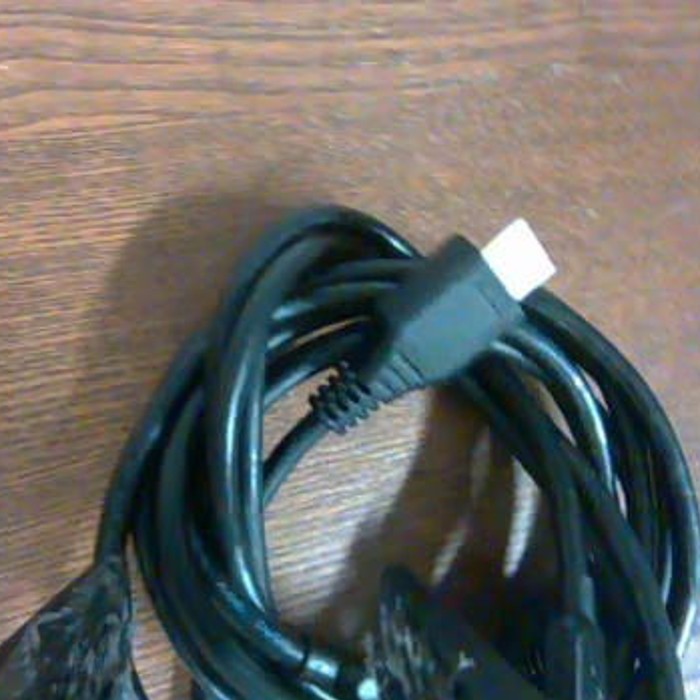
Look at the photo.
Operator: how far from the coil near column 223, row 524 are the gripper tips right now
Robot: Close to 0.8 inches.
